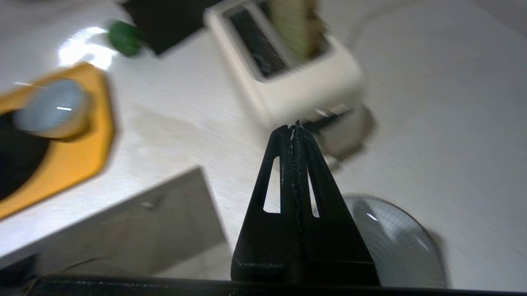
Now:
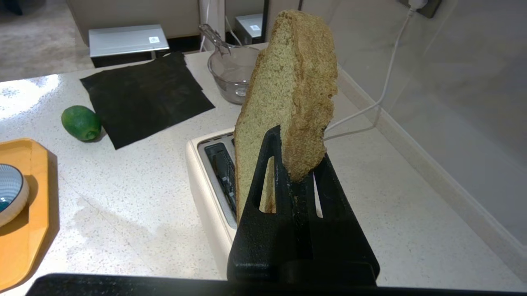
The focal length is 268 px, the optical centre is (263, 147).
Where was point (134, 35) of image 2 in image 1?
out of view
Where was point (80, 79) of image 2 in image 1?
[121, 4]
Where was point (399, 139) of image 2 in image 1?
out of view
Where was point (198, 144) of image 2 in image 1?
[222, 14]
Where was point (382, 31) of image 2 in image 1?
out of view
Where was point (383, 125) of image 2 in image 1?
out of view
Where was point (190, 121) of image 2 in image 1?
hidden
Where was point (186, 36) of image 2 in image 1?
out of view
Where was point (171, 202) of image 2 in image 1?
[213, 99]
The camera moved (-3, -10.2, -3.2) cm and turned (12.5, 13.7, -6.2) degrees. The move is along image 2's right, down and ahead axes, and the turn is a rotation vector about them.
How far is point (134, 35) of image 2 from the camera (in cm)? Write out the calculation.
In image 1: out of view, so can't triangulate
Estimated depth ≈ 180.9 cm
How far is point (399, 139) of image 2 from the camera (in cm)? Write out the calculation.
In image 1: out of view, so can't triangulate
Estimated depth ≈ 64.0 cm
